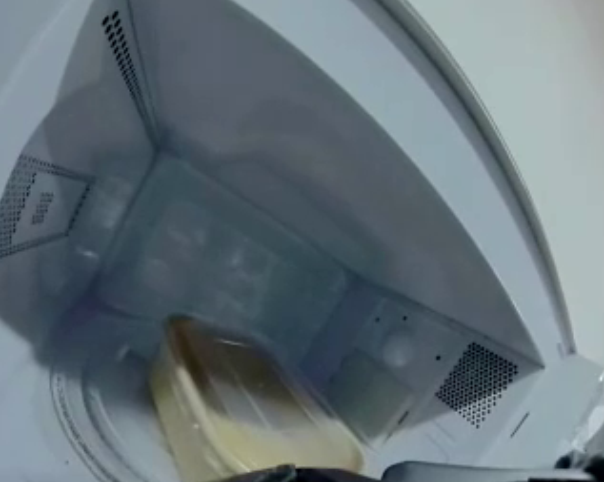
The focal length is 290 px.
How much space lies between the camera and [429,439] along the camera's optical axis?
18.5cm

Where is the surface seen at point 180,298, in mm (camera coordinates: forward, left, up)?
(312, 141, -61)

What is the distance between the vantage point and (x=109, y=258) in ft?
0.886

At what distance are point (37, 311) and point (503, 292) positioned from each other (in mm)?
267

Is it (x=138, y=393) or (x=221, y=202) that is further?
(x=221, y=202)

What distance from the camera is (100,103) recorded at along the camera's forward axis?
104 millimetres

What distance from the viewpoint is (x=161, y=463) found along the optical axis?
11.2 cm

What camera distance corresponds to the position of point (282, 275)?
1.186 feet

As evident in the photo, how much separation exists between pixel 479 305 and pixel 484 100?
12.3 centimetres

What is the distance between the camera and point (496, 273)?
0.349 feet

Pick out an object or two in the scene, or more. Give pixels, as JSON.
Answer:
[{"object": "yellowish food container", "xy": [235, 410]}]

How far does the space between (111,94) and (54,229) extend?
0.132 metres

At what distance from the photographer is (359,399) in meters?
0.263

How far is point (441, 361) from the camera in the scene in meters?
0.224

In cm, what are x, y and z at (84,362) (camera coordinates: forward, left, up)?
(15.3, 14.9, -7.4)

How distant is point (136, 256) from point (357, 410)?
28.9cm

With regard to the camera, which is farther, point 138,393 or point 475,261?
point 138,393

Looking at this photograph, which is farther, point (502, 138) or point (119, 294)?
point (119, 294)
